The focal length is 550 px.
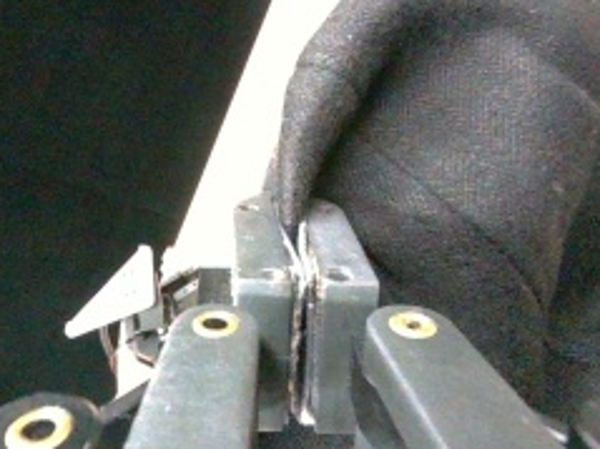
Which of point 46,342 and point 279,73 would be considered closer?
point 279,73

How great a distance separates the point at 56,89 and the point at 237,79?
1.646 ft

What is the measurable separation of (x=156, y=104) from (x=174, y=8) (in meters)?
0.240

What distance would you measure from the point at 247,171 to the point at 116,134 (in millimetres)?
781

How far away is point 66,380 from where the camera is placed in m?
1.470

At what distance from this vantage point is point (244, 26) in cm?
146.0

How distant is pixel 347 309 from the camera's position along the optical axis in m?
0.084

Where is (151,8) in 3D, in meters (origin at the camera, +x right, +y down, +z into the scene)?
(-0.359, -0.525, 1.273)

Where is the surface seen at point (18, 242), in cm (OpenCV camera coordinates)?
(-67.9, 4.4, 125.1)

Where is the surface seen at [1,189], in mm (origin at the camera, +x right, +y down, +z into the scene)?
(-688, -80, 1183)

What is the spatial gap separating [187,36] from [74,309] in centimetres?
78.0

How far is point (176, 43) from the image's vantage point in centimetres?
134.3

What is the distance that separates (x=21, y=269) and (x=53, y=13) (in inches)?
24.20

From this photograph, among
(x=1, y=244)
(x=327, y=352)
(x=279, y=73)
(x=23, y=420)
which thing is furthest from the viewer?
(x=1, y=244)

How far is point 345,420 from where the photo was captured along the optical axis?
0.087 meters

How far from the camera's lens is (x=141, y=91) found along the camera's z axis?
1322 mm

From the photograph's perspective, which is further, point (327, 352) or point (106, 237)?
point (106, 237)

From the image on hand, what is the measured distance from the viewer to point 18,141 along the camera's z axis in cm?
117.1

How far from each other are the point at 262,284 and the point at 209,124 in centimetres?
145.0

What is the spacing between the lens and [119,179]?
1.362 m

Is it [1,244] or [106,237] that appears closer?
[1,244]

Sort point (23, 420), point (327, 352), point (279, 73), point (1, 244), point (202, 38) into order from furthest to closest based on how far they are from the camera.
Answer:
point (202, 38) → point (1, 244) → point (279, 73) → point (327, 352) → point (23, 420)

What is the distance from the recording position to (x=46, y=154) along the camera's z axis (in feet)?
4.007
